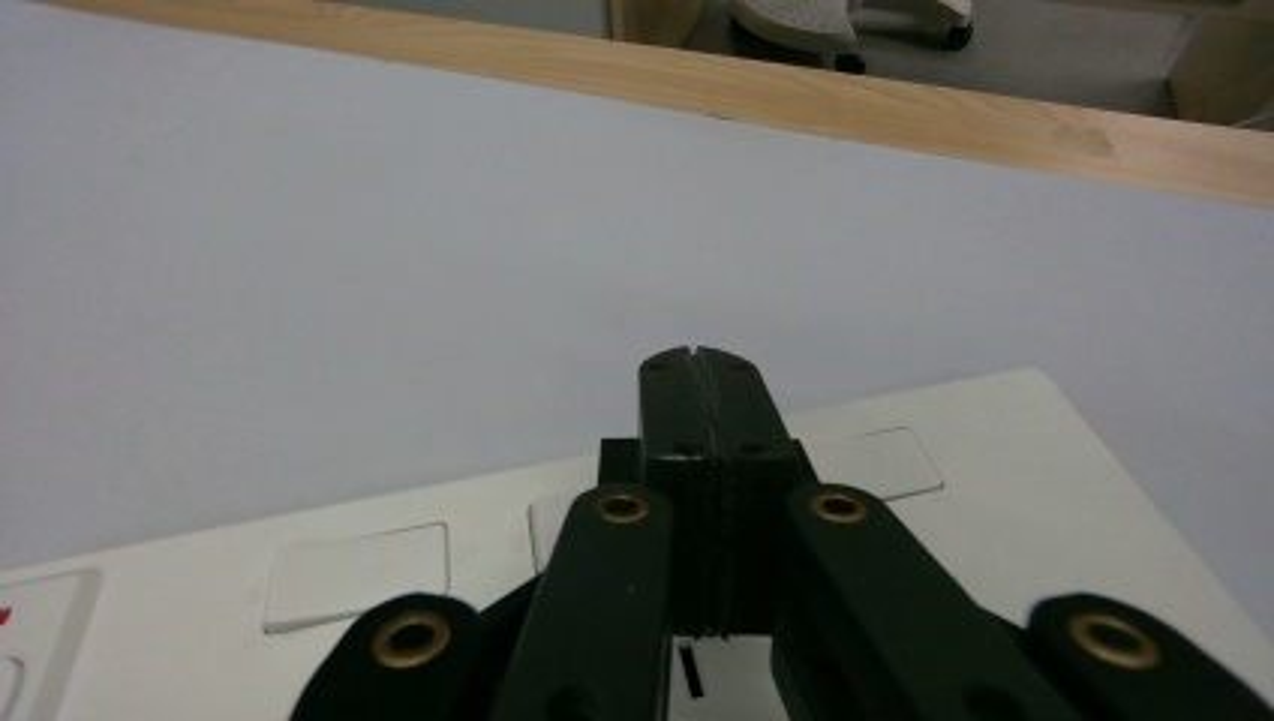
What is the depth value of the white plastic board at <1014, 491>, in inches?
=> Somewhere near 4.5 in.
